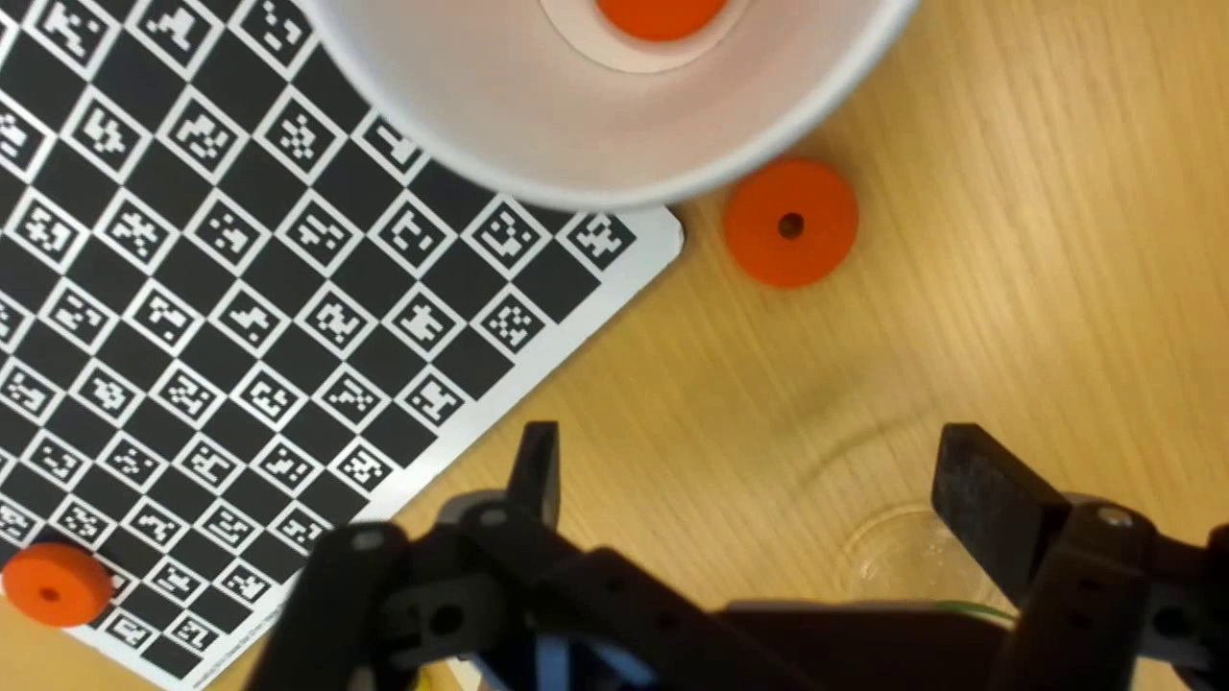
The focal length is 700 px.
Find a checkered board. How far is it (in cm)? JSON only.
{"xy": [289, 317], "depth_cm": 22.3}
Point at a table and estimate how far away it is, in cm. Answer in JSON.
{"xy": [1085, 250], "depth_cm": 20.0}
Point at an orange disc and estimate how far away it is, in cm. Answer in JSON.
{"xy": [767, 230], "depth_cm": 19.8}
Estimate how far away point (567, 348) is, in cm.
22.2
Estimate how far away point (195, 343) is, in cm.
22.9
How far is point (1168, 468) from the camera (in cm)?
22.3
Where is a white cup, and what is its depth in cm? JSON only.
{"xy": [614, 144], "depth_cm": 11.8}
